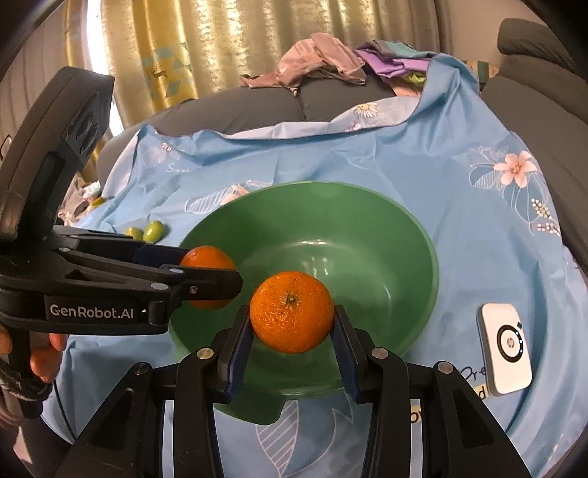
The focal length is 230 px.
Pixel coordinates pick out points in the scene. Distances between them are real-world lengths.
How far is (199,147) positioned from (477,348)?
2.258ft

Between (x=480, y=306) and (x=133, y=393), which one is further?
(x=480, y=306)

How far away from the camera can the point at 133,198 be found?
0.495 meters

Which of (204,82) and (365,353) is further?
(204,82)

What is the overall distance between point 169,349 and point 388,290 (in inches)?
8.06

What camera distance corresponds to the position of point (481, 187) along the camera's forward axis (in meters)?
0.337

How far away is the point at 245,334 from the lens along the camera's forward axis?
0.093 m

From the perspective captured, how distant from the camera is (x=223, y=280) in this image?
0.128 m

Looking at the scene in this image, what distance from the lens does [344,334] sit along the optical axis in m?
0.091

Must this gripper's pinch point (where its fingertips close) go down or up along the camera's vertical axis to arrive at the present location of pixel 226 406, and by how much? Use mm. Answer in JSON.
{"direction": "down", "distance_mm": 38}

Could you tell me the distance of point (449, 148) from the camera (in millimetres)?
422

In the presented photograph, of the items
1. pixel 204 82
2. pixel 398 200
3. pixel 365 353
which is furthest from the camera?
pixel 204 82

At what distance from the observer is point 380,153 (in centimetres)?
43.6

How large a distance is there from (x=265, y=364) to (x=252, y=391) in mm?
80

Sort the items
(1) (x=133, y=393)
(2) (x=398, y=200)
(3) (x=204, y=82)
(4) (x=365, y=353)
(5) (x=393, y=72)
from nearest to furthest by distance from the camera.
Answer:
(1) (x=133, y=393) < (4) (x=365, y=353) < (2) (x=398, y=200) < (5) (x=393, y=72) < (3) (x=204, y=82)

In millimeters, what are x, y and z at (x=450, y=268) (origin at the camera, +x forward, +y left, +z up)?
(217, -183, -19)

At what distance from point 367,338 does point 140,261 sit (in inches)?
5.87

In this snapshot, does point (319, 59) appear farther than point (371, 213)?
Yes

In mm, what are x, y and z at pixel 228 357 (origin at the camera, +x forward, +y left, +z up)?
(74, 24, -39)

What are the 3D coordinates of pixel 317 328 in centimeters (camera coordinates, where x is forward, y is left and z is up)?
(9.6, -1.1, -3.4)

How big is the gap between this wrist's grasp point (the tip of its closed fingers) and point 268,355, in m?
0.068

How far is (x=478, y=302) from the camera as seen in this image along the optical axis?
179 millimetres

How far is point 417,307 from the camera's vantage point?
0.454 ft

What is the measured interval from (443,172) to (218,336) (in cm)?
51.1

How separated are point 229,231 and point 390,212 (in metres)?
0.159

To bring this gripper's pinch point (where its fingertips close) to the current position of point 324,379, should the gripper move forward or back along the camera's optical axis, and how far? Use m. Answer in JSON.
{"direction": "forward", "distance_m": 0.020}

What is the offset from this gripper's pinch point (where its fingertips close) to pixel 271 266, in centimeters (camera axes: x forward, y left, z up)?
(11.4, 2.4, 2.1)
